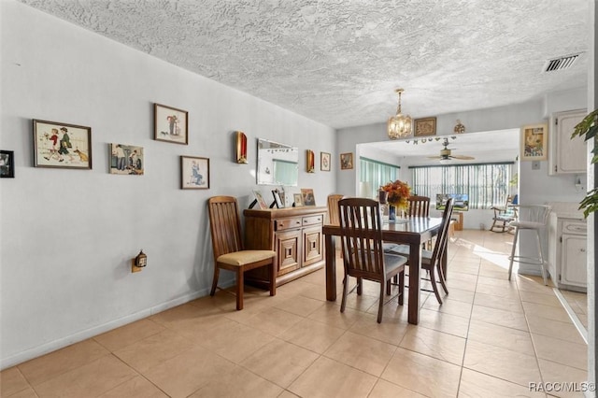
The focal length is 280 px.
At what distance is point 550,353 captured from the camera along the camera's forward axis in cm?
203

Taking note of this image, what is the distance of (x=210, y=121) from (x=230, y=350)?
7.87 feet

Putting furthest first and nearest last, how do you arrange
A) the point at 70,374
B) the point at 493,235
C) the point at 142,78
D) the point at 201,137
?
1. the point at 493,235
2. the point at 201,137
3. the point at 142,78
4. the point at 70,374

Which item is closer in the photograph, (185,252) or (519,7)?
(519,7)

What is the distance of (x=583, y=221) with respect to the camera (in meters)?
3.22

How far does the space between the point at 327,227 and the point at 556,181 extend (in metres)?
3.41

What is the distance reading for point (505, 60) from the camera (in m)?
2.74

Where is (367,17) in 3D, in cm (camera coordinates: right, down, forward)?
(51, -134, 205)

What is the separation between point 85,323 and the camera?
2.26 meters

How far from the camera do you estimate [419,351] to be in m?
2.06

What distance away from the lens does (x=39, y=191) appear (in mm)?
2021

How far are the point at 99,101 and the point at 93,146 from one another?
380 mm

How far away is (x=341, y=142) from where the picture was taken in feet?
19.0

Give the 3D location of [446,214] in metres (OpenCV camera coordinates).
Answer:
(1.51, 0.16, 2.85)

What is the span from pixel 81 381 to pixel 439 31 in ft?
11.7

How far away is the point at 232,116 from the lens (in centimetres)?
352

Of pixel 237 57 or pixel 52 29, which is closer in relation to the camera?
pixel 52 29

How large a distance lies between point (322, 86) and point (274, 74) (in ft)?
2.20

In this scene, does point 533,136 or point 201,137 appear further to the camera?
point 533,136

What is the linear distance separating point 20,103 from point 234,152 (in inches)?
76.8

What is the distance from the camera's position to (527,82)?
10.9ft

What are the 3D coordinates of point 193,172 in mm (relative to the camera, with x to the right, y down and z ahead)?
(-1154, -292, 3051)

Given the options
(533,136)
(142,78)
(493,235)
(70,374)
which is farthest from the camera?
(493,235)
